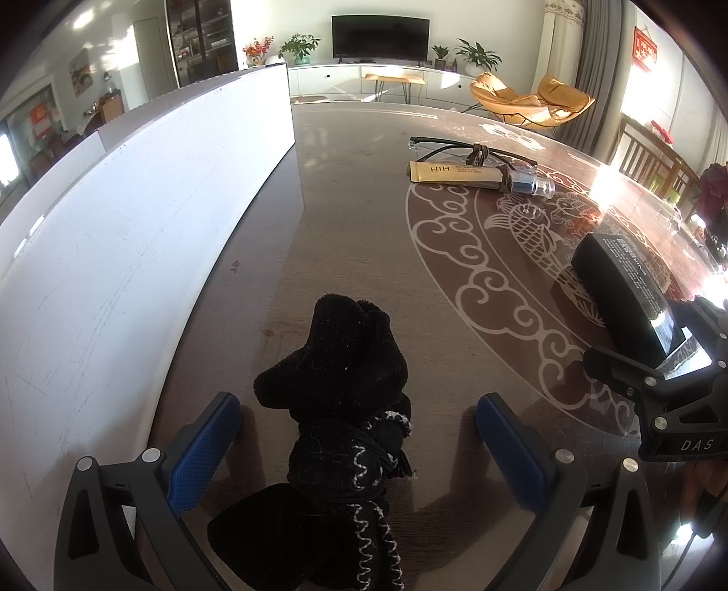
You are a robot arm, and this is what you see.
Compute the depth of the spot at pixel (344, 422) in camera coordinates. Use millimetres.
75
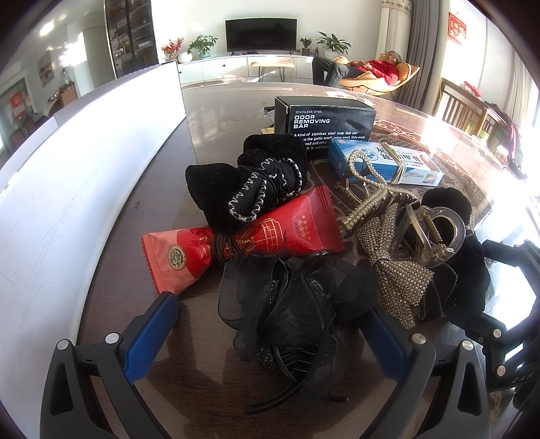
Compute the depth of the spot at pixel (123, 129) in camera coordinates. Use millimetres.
133
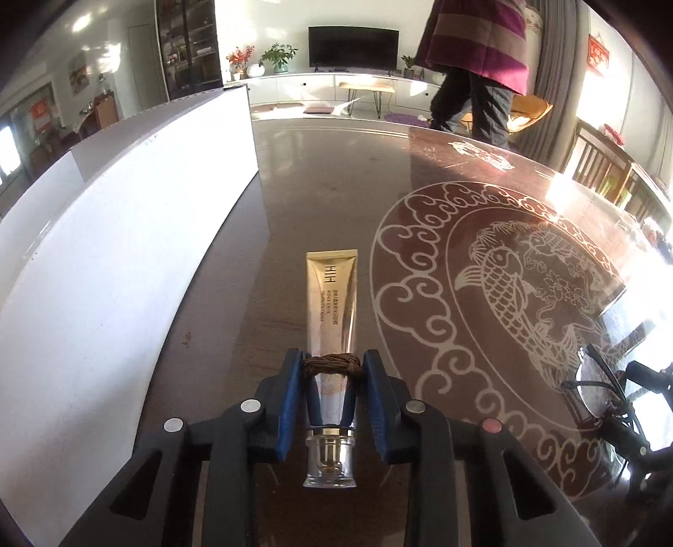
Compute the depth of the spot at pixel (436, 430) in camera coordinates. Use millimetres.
63
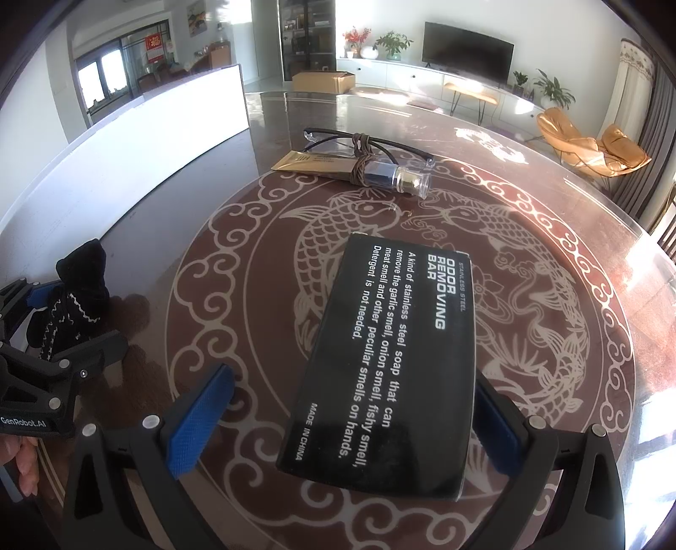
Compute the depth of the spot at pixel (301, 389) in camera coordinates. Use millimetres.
77
